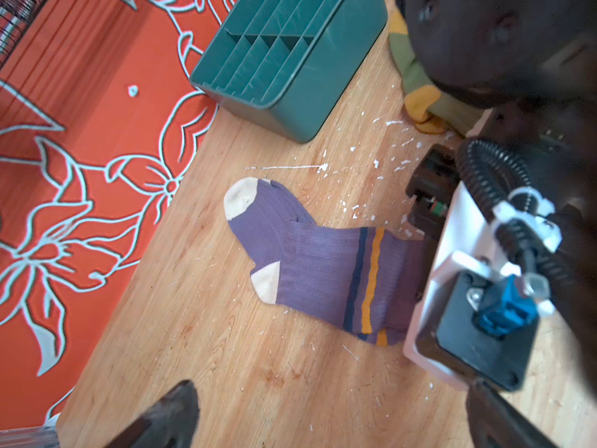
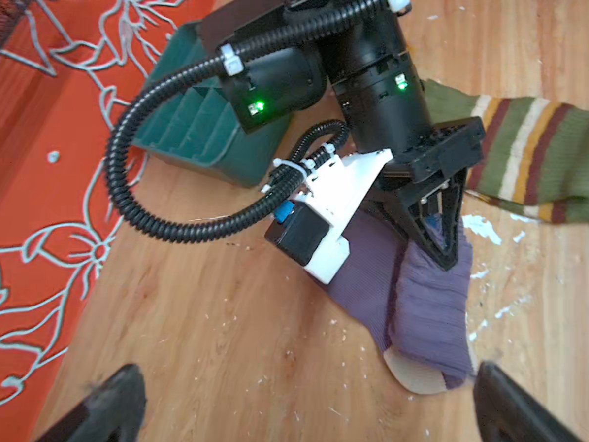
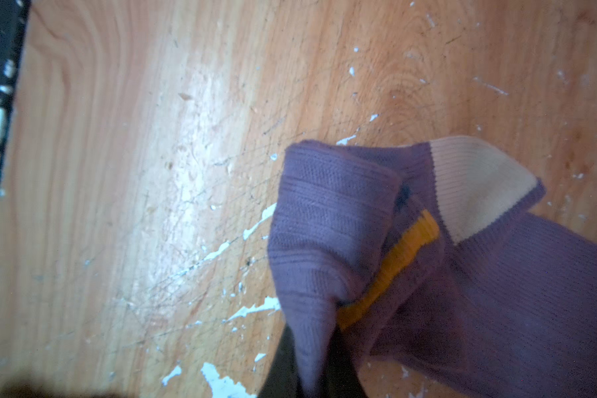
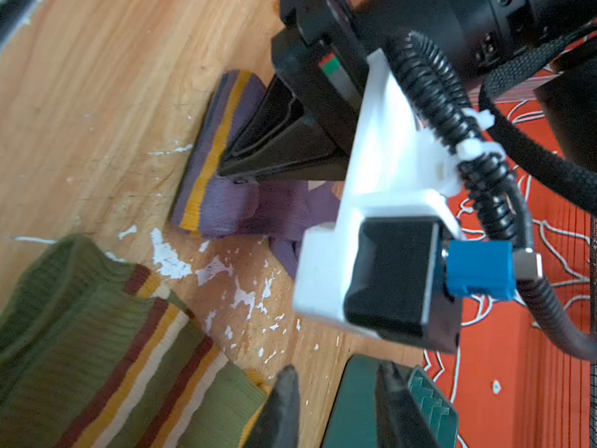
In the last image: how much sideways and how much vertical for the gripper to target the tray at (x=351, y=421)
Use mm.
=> right: 15 mm, then down: 281 mm
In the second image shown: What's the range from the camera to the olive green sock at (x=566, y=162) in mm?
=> approximately 263 mm
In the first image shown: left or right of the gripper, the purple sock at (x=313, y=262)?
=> left
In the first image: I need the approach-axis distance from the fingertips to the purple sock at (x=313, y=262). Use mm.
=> approximately 205 mm
